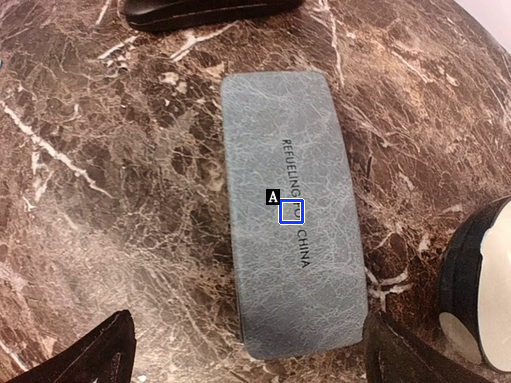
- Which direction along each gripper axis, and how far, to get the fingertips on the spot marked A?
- Shift 21 mm right, 21 mm up and 55 mm forward.
